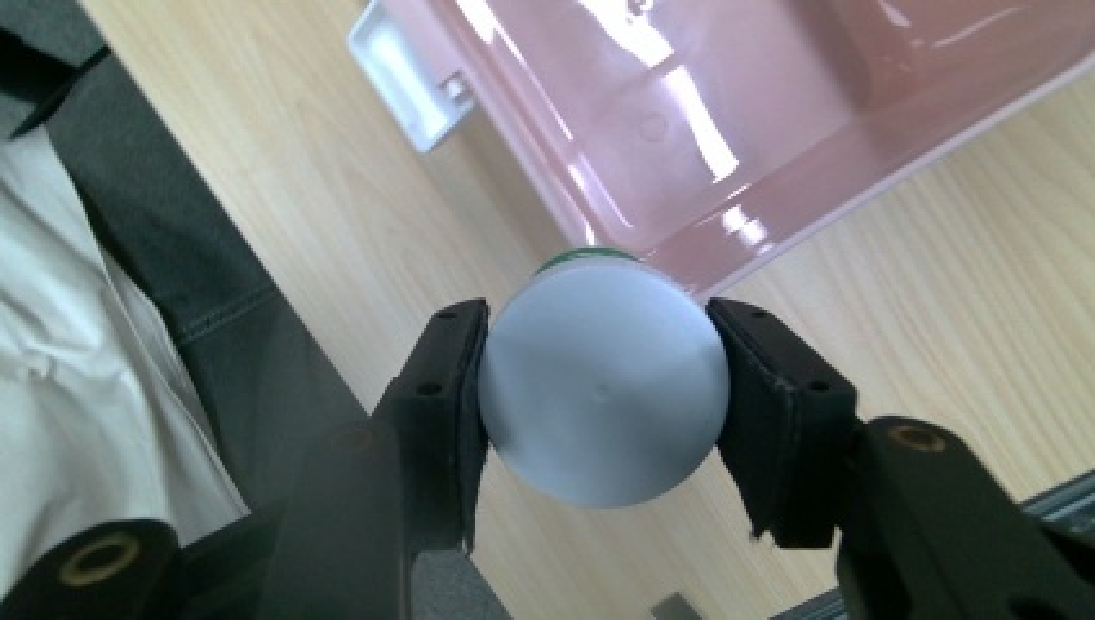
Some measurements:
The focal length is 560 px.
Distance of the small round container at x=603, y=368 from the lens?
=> Around 8.6 centimeters
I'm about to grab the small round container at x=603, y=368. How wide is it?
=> Around 3.8 centimeters
